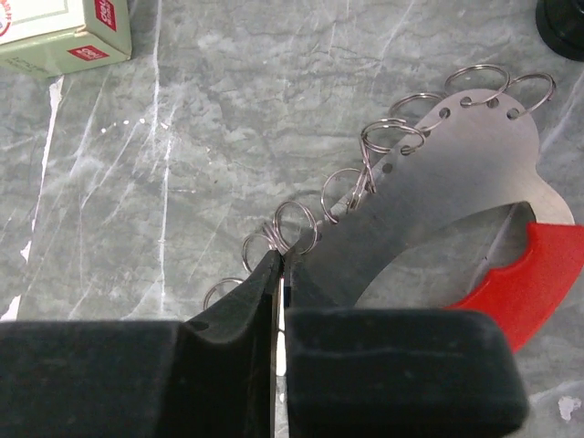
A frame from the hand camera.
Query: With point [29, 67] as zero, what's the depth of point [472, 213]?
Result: around -2.4 centimeters
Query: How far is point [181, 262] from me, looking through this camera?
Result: around 17.0 centimeters
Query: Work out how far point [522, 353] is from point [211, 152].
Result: around 15.9 centimeters
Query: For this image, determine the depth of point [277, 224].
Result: around 16.2 centimeters
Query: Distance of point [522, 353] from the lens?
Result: around 14.3 centimeters
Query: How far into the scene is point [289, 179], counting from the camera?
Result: around 16.2 centimeters
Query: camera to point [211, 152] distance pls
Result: around 16.9 centimeters
